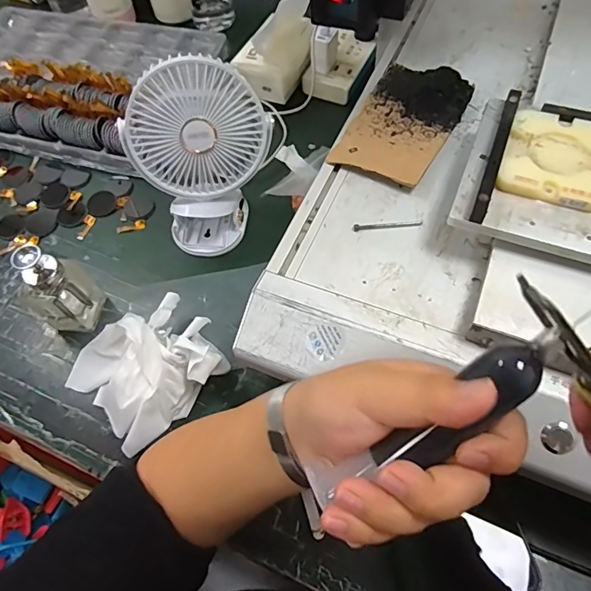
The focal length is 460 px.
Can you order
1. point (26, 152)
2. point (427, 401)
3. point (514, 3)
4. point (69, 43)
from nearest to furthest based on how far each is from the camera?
point (427, 401), point (514, 3), point (26, 152), point (69, 43)

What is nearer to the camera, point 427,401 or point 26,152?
point 427,401

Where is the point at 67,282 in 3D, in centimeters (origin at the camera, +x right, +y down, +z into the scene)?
(-23.4, -1.4, 46.6)

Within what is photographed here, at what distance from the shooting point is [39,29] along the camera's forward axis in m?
0.823

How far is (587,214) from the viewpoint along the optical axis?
0.342 metres

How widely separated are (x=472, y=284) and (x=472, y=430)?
0.196m

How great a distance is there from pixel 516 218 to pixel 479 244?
4.2 cm

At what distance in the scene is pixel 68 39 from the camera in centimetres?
79.5

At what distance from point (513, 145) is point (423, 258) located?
0.117 m

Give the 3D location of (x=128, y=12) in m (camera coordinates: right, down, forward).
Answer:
(-0.313, -0.529, 0.851)

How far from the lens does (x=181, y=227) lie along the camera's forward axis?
59.4 centimetres

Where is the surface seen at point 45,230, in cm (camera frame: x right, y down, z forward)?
(-34.0, -8.9, 61.9)

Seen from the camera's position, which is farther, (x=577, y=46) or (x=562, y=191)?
(x=577, y=46)

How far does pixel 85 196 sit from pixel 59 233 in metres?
0.066

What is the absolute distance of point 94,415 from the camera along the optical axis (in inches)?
19.00

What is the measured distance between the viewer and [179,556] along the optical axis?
31.3 cm

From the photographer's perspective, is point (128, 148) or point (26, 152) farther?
point (26, 152)

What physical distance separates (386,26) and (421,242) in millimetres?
361

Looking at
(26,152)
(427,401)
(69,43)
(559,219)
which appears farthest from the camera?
(69,43)

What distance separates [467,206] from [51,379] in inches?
18.28

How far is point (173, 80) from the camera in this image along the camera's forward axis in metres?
0.463

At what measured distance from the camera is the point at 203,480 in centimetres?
32.8

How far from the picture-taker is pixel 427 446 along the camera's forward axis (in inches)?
7.79
